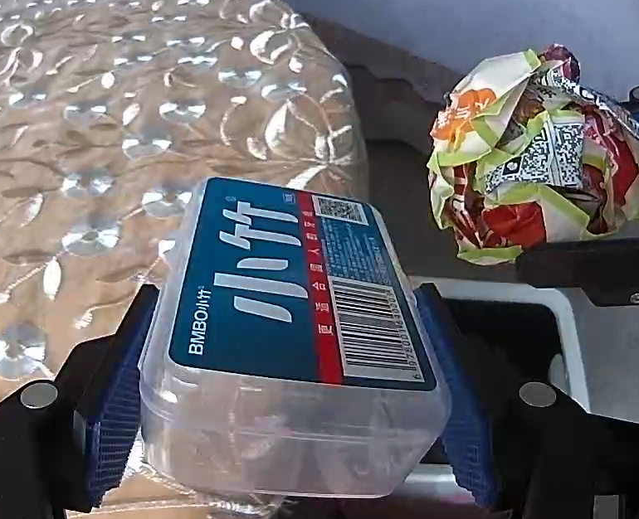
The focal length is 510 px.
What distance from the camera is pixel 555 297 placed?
19.57 inches

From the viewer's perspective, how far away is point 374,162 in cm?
104.3

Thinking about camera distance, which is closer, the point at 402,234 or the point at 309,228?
the point at 309,228

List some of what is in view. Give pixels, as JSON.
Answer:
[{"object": "clear plastic box", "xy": [292, 341]}]

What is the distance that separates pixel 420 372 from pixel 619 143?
101mm

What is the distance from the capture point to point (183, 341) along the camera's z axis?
0.264 feet

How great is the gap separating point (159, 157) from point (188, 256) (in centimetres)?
14.4

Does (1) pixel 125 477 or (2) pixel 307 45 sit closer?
(1) pixel 125 477

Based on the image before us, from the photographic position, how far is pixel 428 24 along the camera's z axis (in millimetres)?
785

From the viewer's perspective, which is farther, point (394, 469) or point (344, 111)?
point (344, 111)

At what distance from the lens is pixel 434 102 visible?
867 millimetres

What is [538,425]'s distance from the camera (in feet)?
0.240

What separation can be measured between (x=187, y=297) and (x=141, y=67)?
0.794 feet

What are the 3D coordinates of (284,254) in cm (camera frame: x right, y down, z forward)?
(-0.8, -0.1, 11.1)

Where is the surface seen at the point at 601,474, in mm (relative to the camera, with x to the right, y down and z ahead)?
(44, 36, 67)

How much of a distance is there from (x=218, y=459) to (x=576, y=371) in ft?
1.468

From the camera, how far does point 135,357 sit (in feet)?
0.292

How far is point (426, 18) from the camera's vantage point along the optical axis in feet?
2.561
